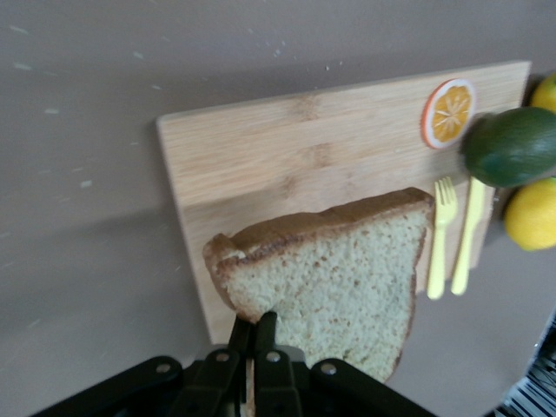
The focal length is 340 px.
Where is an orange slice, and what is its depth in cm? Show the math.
Position in the image: (448, 112)
Opposite edges: (433, 147), (463, 79)
Span in the image = √((463 - 433)² + (147 - 79)²) = 74 px
Actual span ≈ 5.9 cm
Distance from the camera = focal length · actual span / span in the image = 340 · 5.9 / 74 = 27.1 cm
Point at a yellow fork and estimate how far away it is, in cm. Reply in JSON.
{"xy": [445, 193], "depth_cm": 31.9}
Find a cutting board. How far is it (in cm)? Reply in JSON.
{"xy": [249, 162], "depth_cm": 23.1}
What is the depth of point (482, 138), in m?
0.280
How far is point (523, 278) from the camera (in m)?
0.513
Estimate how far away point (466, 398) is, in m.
0.630
